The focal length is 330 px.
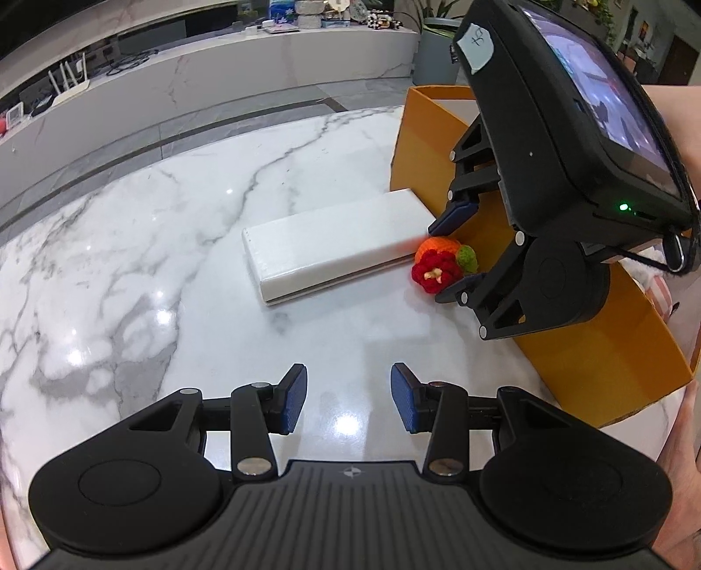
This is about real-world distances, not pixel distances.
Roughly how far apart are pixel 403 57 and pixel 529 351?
1.833 meters

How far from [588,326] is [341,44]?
5.443ft

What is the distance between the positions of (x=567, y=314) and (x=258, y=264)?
0.190 metres

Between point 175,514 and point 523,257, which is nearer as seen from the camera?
point 175,514

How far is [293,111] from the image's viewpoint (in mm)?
1212

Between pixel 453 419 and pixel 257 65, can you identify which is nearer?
pixel 453 419

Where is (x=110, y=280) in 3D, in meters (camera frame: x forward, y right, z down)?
(0.232, -0.213, -0.011)

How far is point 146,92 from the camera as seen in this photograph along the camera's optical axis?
98.9cm

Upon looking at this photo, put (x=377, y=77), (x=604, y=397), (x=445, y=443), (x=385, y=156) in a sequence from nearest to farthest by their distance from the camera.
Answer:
(x=445, y=443) < (x=604, y=397) < (x=385, y=156) < (x=377, y=77)

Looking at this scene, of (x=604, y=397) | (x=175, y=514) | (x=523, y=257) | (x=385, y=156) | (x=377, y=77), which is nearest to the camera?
(x=175, y=514)

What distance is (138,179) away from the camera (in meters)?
0.310

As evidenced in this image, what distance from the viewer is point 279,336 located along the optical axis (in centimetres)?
22.3

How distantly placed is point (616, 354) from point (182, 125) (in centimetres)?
151.1

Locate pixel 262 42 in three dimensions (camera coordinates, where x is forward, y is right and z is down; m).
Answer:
(1.088, -0.391, -1.101)

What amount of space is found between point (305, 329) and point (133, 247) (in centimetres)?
18.6

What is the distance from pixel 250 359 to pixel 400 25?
6.453 feet

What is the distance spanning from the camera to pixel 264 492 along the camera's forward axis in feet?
0.163

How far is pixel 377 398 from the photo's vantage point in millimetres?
204

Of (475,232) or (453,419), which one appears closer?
(453,419)

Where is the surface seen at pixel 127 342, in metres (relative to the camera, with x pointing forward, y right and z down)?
(0.205, -0.171, 0.038)

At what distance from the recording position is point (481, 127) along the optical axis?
15.7 cm

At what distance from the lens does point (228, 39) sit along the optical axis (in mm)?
1059

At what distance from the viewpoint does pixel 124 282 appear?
0.233m
